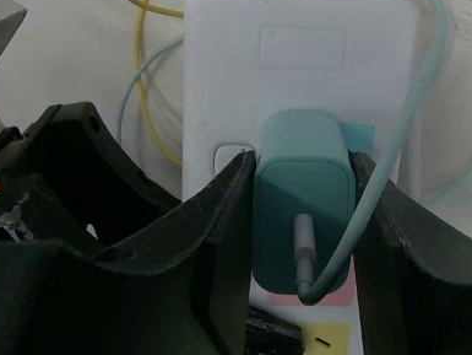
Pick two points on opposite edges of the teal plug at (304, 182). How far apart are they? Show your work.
Real size ≈ 5.6 cm
Opposite edges: (275, 293), (324, 111)
Size in the image = sqrt((324 - 275)^2 + (293 - 111)^2) = 188 px
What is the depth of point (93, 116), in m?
0.200
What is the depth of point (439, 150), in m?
0.230
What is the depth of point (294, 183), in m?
0.126
